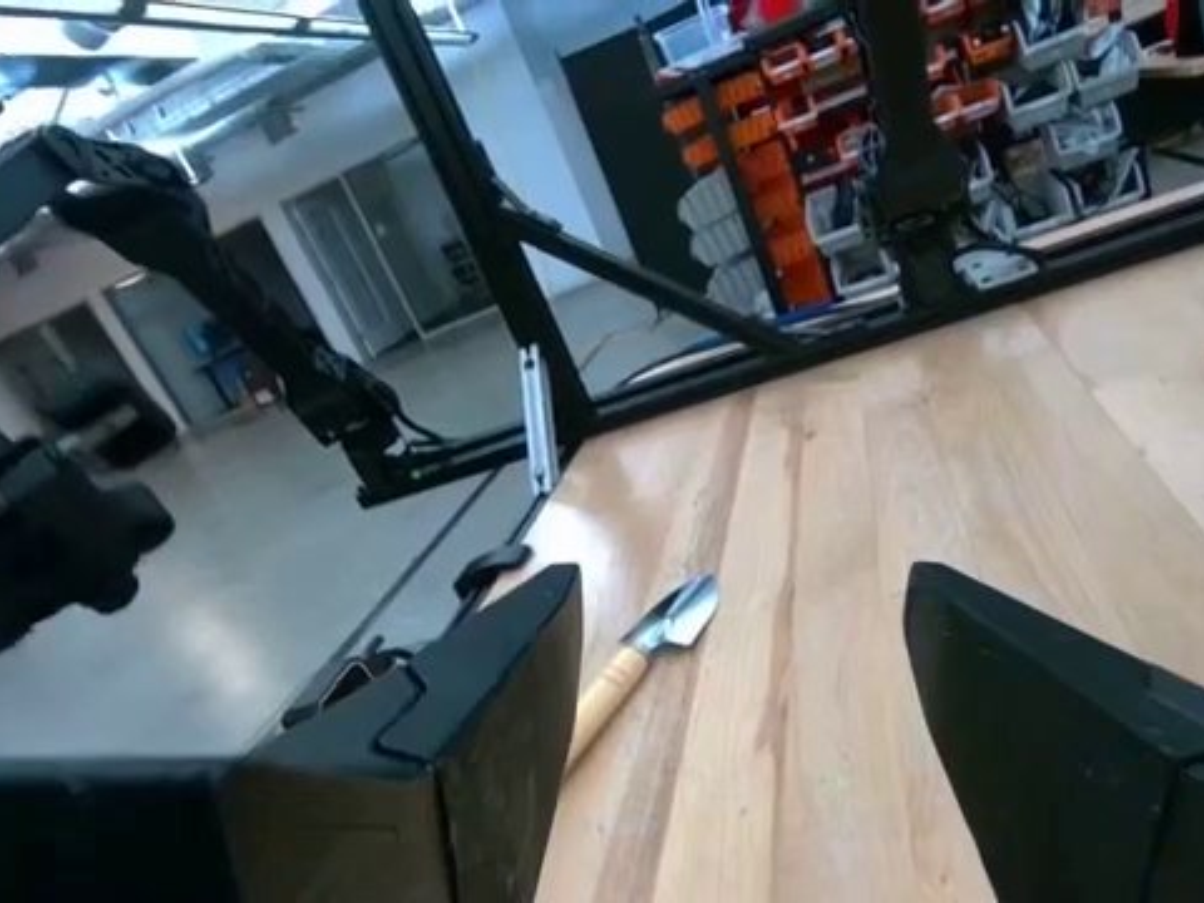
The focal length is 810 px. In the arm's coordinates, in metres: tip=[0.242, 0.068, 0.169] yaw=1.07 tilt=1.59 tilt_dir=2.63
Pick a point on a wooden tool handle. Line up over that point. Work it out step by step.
Wooden tool handle: pixel (620, 675)
Going straight down, the gripper lands: below the picture
Gap right in the picture ≈ -0.102 m
Gap up in the picture ≈ 0.252 m
Picture right, in the arm's axes = (cos(yaw), sin(yaw)) = (cos(1.07), sin(1.07)) = (0.480, 0.877)
Picture up, in the arm's axes = (-sin(yaw), cos(yaw)) = (-0.877, 0.480)
Move = gap right × picture right + gap up × picture up = -0.102 × (0.480, 0.877) + 0.252 × (-0.877, 0.480) = (-0.270, 0.032) m
New position = tip + move = (0.242, 0.068) + (-0.270, 0.032) = (-0.028, 0.100) m
Length of the move = √((-0.270)² + 0.032²) = 0.272 m
Lined up before moving (within 0.02 m)? 0.272 ≥ 0.02, so no
